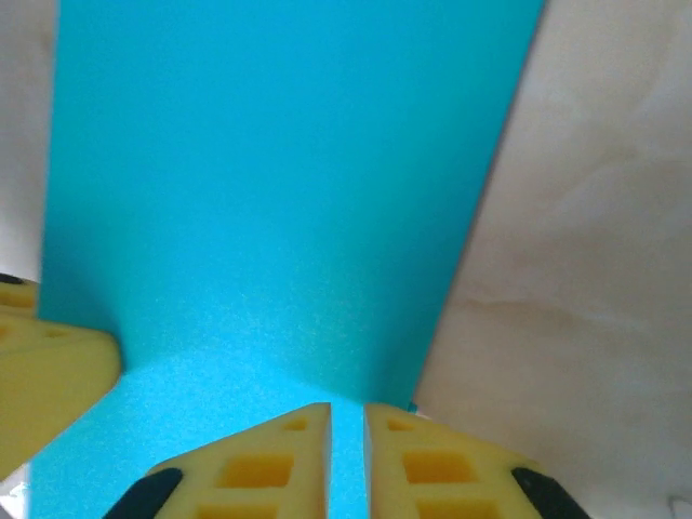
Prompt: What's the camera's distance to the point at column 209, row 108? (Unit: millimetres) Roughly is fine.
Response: about 97 millimetres

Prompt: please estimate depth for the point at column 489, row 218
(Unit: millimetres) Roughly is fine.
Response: about 81 millimetres

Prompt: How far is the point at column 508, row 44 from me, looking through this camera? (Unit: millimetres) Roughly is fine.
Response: about 72 millimetres

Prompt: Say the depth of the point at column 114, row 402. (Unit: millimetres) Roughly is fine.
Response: about 120 millimetres

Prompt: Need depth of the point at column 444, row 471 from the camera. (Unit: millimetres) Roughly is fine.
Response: about 73 millimetres

